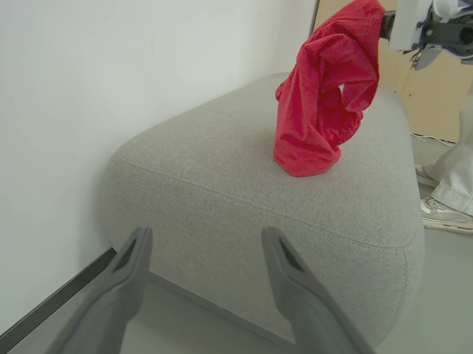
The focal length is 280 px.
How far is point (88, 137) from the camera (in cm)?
50.9
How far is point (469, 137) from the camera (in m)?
0.798
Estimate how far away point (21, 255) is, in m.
0.469
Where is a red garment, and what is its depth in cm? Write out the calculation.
Position in the image: (325, 107)
Edges: (295, 65), (367, 107)
Size in pixels = √((367 - 295)² + (107 - 65)²) = 83 px
Physical size ≈ 10.8 cm
Depth = focal length × physical size / size in pixels = 280 × 10.8 / 83 = 36.4 cm
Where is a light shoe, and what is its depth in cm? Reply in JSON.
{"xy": [450, 215], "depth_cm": 86.8}
